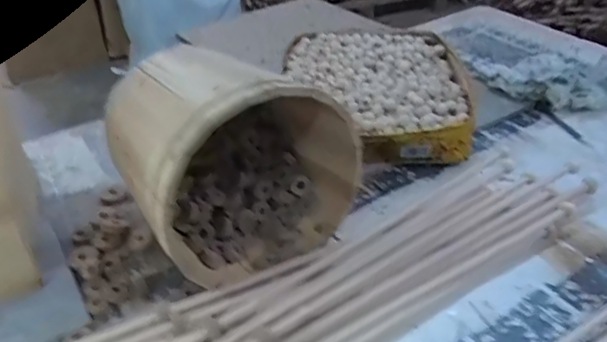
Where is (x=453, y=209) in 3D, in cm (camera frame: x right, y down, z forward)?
(18.5, 4.8, 66.4)

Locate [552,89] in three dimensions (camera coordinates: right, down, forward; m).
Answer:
(0.394, -0.128, 0.852)

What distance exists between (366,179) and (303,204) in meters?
0.143

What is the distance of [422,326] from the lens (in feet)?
1.802

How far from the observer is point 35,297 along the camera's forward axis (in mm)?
577

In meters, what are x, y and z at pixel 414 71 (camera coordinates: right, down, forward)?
(0.185, -0.166, 0.900)

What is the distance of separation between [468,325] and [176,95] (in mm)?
373

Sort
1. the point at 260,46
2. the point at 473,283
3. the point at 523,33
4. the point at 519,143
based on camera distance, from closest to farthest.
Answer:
1. the point at 473,283
2. the point at 519,143
3. the point at 523,33
4. the point at 260,46

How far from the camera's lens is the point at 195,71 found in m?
0.552

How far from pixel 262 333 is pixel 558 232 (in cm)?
38.5

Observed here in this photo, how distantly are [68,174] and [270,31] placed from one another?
0.985 m

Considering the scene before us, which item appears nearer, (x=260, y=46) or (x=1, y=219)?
(x=1, y=219)

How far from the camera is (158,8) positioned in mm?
2192

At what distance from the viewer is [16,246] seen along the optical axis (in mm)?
548

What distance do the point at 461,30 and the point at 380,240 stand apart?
29.72 inches

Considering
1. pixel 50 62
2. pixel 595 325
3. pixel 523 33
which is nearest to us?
pixel 595 325

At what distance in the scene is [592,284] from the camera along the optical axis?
0.584 m

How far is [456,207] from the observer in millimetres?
665

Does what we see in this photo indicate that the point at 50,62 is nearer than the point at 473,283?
No

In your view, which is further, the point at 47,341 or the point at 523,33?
the point at 523,33

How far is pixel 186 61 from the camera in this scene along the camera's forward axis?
0.594 metres

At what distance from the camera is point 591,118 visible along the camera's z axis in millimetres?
858

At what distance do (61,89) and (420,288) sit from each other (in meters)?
1.865
